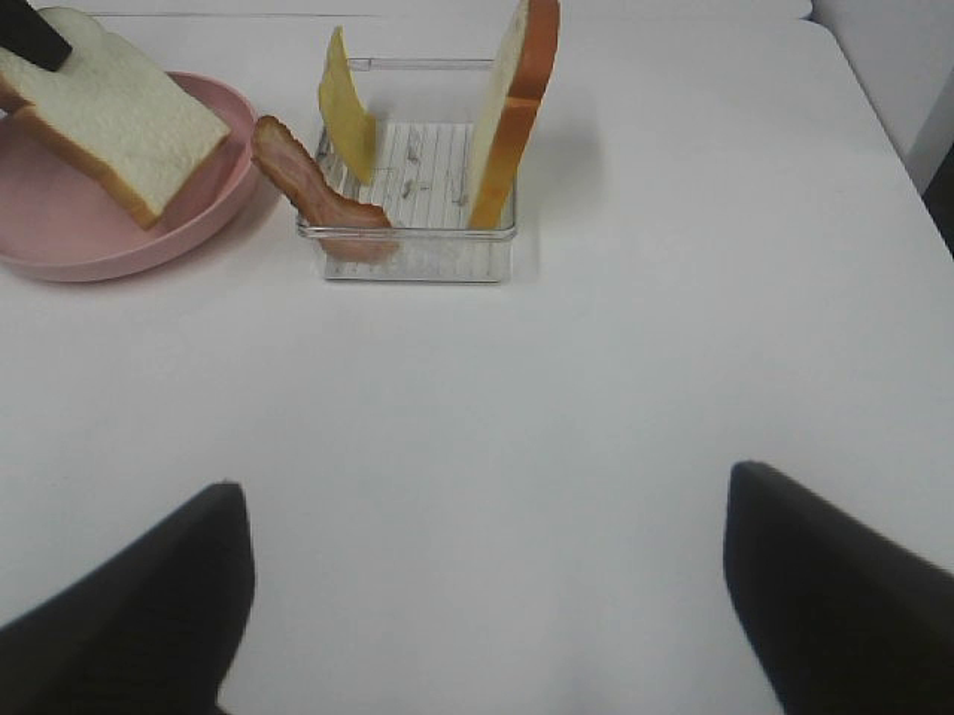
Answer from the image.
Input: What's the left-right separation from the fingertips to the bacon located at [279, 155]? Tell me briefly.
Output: Around 107mm to the left.
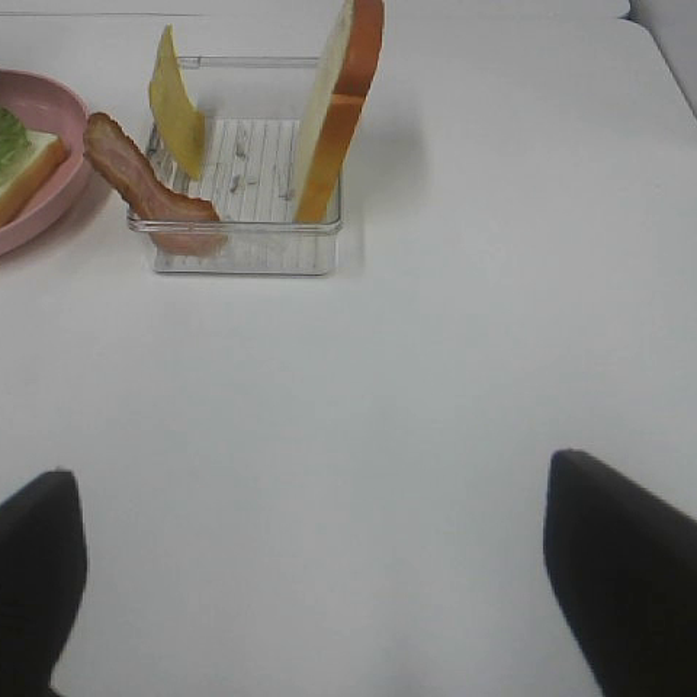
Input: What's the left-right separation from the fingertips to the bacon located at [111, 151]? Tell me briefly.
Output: Around 107mm to the left.
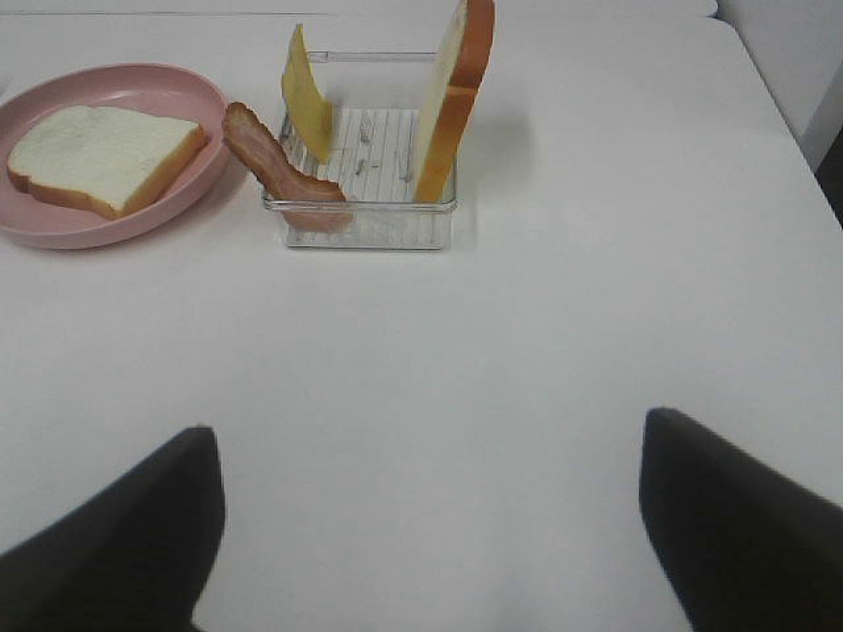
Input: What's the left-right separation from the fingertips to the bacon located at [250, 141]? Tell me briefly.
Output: Around 105mm to the left.
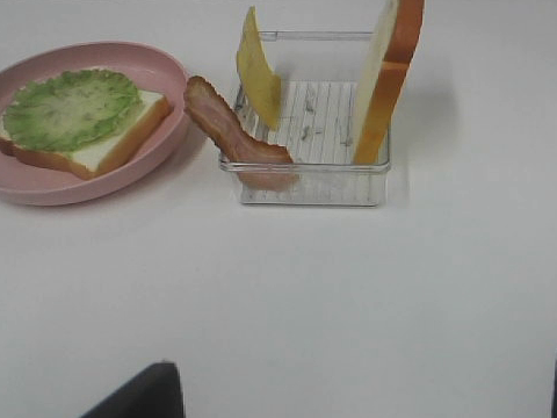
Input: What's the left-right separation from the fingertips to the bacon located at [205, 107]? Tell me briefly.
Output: Around 107mm to the left.
